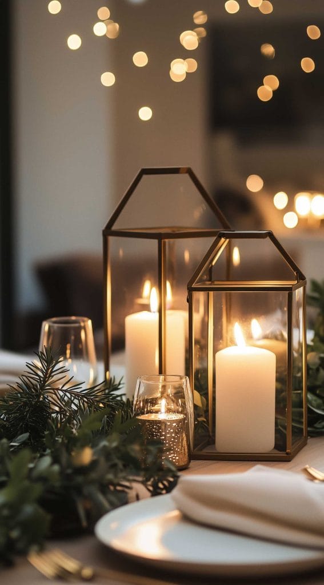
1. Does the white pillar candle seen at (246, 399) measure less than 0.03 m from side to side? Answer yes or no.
No
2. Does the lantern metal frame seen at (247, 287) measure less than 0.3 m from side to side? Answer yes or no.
Yes
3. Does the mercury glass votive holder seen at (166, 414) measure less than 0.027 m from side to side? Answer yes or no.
No
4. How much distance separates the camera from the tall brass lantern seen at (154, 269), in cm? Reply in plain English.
The distance from the camera to the tall brass lantern seen at (154, 269) is 148.0 cm.
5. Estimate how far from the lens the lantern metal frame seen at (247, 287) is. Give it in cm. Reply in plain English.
The lantern metal frame seen at (247, 287) is at a depth of 134.6 cm.
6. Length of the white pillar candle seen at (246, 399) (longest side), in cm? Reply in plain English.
Tip to tip, the white pillar candle seen at (246, 399) measures about 14.2 cm.
